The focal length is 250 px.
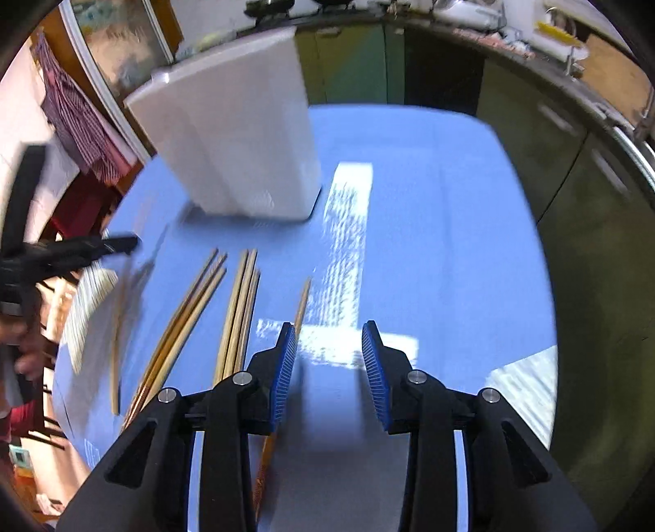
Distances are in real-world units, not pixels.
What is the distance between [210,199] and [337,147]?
15.8 centimetres

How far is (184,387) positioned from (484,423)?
0.20 meters

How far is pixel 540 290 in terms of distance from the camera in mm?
158

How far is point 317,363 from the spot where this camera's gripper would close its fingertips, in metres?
0.05

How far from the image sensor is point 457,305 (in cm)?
16.8

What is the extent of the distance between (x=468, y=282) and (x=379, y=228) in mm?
88

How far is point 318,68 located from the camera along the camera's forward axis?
112.1 cm

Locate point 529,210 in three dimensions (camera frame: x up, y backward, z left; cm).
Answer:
(6.4, -19.7, -21.6)

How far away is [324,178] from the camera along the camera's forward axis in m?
0.25

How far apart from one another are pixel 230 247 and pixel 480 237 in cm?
22.9

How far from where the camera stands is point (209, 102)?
4.82 inches

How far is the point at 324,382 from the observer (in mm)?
159

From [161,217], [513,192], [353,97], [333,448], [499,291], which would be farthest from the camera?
[353,97]

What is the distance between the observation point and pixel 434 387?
2.81 inches

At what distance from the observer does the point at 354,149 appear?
271 mm

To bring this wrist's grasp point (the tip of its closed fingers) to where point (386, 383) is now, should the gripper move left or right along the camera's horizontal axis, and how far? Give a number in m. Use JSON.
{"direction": "right", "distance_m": 0.020}

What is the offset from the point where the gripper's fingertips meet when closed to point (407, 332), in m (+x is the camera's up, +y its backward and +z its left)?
(-0.007, -0.037, -0.056)

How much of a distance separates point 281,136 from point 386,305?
0.14 meters

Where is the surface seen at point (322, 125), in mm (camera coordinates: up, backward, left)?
(201, -310, 3)

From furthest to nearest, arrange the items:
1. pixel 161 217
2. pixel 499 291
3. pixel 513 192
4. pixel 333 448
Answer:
pixel 161 217 > pixel 513 192 > pixel 499 291 > pixel 333 448

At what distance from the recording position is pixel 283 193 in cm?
19.9

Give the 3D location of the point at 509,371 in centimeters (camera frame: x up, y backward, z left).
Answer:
(-7.4, -13.6, -13.4)

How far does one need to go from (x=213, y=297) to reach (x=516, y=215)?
301 millimetres

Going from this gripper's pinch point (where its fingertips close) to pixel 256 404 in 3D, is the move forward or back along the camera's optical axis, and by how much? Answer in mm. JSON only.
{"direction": "back", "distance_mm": 59}

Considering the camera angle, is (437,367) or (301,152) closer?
(437,367)

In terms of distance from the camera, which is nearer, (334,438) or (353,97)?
(334,438)

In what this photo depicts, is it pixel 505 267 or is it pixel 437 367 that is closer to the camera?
pixel 437 367
